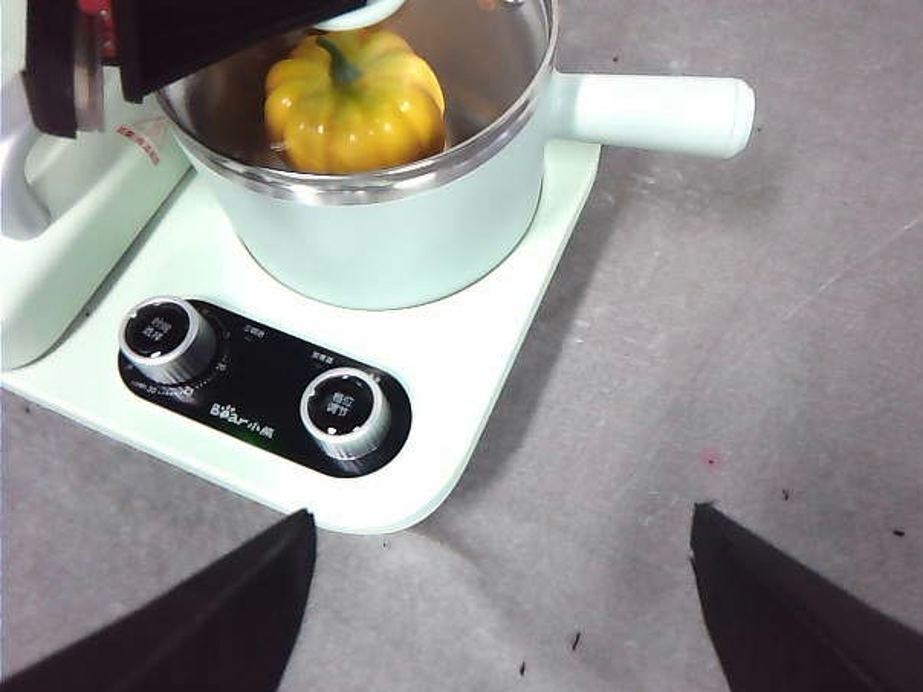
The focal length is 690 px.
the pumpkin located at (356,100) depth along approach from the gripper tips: 219 millimeters
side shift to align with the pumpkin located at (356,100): 63 millimeters left
